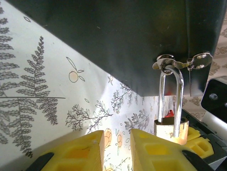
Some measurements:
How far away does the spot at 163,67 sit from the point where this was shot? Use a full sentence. The image puts the spot at 163,67 at a depth of 9.6 cm.
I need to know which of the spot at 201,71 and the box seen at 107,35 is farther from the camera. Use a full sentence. Of the spot at 201,71 and the box seen at 107,35, the camera is farther from the spot at 201,71.
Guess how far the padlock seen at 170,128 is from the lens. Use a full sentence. The depth at the padlock seen at 170,128 is 12.9 cm.
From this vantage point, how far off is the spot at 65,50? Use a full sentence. In this image, the depth of the spot at 65,50 is roughly 9.1 cm.
